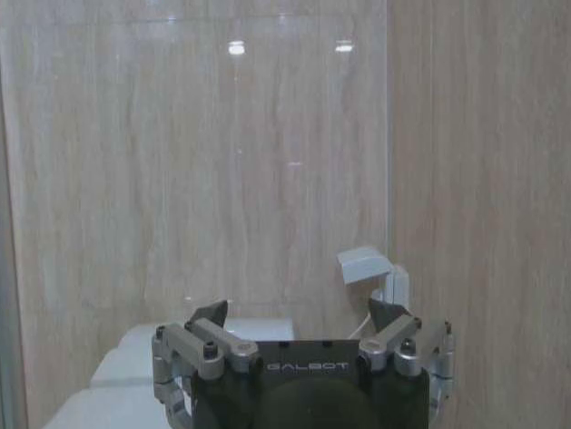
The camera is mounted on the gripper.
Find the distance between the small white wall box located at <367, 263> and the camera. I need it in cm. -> ~64.6 centimeters.
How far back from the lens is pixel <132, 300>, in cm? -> ~79.0 centimeters.
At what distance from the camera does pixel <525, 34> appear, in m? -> ~0.333 meters.
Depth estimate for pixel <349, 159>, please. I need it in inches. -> ~29.9 inches.
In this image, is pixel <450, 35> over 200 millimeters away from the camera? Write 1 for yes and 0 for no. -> 1
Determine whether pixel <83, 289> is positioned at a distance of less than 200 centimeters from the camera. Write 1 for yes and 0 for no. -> 1
